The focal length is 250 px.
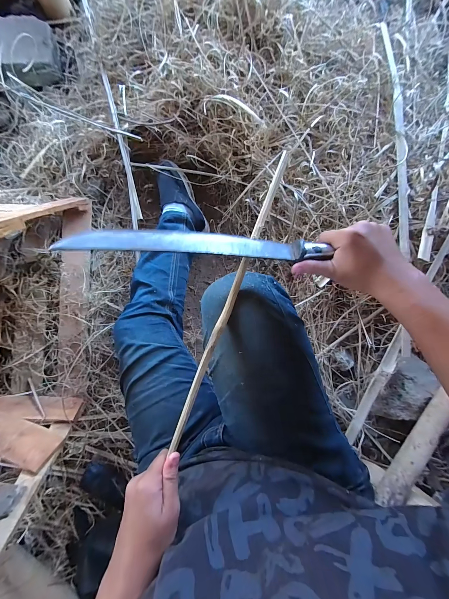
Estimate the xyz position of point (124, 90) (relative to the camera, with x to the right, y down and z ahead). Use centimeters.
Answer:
(-29.4, -61.6, 72.3)

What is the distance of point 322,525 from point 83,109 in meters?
1.110

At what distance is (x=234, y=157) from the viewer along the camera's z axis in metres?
0.727

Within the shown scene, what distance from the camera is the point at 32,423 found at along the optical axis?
22.85 inches

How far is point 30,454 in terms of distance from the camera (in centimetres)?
52.9

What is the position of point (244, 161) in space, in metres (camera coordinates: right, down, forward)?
(0.060, -0.417, 0.741)

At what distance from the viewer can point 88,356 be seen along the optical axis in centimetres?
68.2

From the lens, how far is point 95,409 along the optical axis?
2.229 ft

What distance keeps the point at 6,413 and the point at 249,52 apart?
116.6 centimetres

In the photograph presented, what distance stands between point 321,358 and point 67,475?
0.748 metres

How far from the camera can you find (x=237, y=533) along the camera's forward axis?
0.266 meters

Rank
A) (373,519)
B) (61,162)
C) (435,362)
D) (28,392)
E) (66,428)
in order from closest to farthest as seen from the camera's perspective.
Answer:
(373,519)
(435,362)
(66,428)
(28,392)
(61,162)

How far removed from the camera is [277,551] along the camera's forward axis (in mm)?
232

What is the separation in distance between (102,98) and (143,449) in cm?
96.9

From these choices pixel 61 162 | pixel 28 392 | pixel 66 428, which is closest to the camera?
pixel 66 428

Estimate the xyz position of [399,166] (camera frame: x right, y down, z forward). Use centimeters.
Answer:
(46.1, -35.0, 64.7)

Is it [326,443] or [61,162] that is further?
[61,162]

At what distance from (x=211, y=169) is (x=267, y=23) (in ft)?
1.308

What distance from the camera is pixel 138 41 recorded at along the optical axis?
0.746m

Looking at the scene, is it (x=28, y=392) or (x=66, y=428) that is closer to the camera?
(x=66, y=428)

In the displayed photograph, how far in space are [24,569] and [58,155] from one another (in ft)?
3.520

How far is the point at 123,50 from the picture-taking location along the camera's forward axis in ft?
2.460
